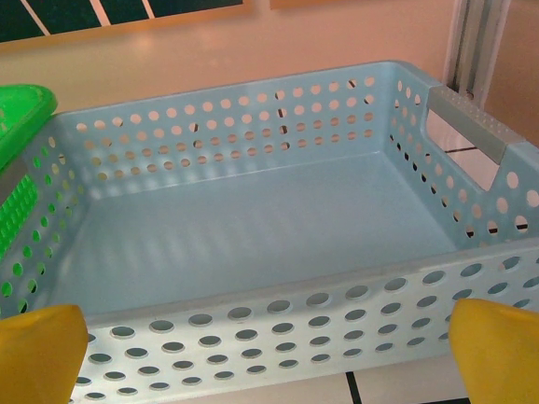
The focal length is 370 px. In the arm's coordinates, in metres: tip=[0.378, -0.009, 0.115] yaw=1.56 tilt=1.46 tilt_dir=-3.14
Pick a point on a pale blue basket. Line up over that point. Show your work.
Pale blue basket: pixel (332, 299)
Going straight down, the gripper lands: below the image
Gap right in the image ≈ 0.021 m
Gap up in the image ≈ 0.031 m
Image right, in the arm's axes = (cos(yaw), sin(yaw)) = (cos(1.56), sin(1.56)) = (0.011, 1.000)
Image up, in the arm's axes = (-sin(yaw), cos(yaw)) = (-1.000, 0.011)
Move = gap right × image right + gap up × image up = 0.021 × (0.011, 1.000) + 0.031 × (-1.000, 0.011) = (-0.031, 0.021) m
New position = tip + move = (0.378, -0.009) + (-0.031, 0.021) = (0.347, 0.012) m
Length of the move = √((-0.031)² + 0.021²) = 0.037 m
Lined up before moving (within 0.02 m)? 0.037 ≥ 0.02, so no
